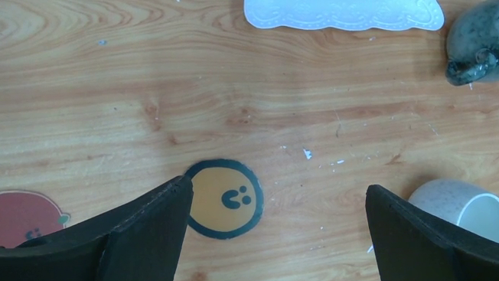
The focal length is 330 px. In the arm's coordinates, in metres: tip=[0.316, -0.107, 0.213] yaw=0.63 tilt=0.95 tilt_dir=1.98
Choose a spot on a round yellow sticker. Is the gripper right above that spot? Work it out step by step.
Round yellow sticker: pixel (224, 198)
Spot straight below the gripper: (221, 172)
Error right in the image ≈ 0.004 m
Error up in the image ≈ -0.028 m
Image right, in the arm's axes = (cos(yaw), sin(yaw)) = (cos(0.63), sin(0.63)) = (0.808, 0.589)
Image up, in the arm's axes = (-sin(yaw), cos(yaw)) = (-0.589, 0.808)
Move = error right · image right + error up · image up = 0.004 · (0.808, 0.589) + (-0.028) · (-0.589, 0.808) = (0.020, -0.020) m
Goal = tip + move = (0.316, -0.107) + (0.020, -0.020) = (0.336, -0.127) m
Distance to move = √(0.020² + (-0.020)²) = 0.028 m
Lined up (within 0.02 m)? 0.028 ≥ 0.02, so no
